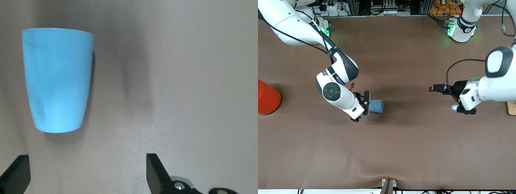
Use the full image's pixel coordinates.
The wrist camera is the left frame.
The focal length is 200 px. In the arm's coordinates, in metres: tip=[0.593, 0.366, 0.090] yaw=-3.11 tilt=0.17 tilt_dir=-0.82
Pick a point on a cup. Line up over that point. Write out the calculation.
Cup: pixel (57, 84)
Going straight down, the gripper lands at: (100, 132)
Error right in the picture ≈ -0.035 m
Error up in the picture ≈ 0.061 m
Picture right, in the arm's axes = (cos(yaw), sin(yaw)) = (cos(-3.11), sin(-3.11)) = (-1.000, -0.032)
Picture up, in the arm's axes = (-sin(yaw), cos(yaw)) = (0.032, -1.000)
Move = error right × picture right + error up × picture up = -0.035 × (-1.000, -0.032) + 0.061 × (0.032, -1.000) = (0.037, -0.060) m
Target = tip + move = (0.593, 0.366) + (0.037, -0.060) = (0.630, 0.306) m
Length of the move = √(0.037² + (-0.060)²) = 0.070 m
Lined up already (within 0.02 m)? 0.070 ≥ 0.02, so no
